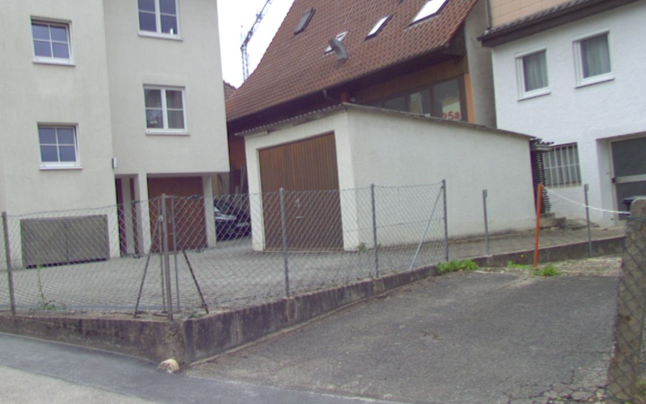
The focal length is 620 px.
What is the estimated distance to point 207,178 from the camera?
1960 centimetres

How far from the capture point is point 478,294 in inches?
267

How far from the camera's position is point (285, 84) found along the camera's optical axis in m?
24.0

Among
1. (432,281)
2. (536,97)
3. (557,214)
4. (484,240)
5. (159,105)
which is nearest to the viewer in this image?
(432,281)

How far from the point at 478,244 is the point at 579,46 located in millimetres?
7914

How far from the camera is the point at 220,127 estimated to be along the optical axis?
18782 mm

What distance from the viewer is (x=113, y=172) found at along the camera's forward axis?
602 inches

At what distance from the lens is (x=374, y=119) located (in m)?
11.4

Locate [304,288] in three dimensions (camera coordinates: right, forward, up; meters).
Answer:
(-0.20, 6.40, -0.85)

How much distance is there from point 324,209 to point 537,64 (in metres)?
8.40

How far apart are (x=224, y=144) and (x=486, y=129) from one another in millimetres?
8214

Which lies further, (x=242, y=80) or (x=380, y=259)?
(x=242, y=80)

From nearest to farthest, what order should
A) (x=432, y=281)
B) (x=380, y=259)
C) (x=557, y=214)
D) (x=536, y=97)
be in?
(x=432, y=281) < (x=380, y=259) < (x=557, y=214) < (x=536, y=97)

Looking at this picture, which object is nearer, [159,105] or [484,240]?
[484,240]

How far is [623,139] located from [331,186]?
25.7 ft

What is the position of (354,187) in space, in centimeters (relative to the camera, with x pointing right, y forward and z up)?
(52, 1102, 24)

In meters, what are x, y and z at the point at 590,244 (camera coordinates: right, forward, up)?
(4.16, 10.80, -0.66)

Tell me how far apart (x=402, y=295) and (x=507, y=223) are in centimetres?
722

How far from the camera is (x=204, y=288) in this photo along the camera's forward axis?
724cm

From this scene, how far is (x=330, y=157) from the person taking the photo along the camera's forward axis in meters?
11.5

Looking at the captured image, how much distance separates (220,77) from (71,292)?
11930 mm

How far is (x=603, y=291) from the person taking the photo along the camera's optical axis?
259 inches
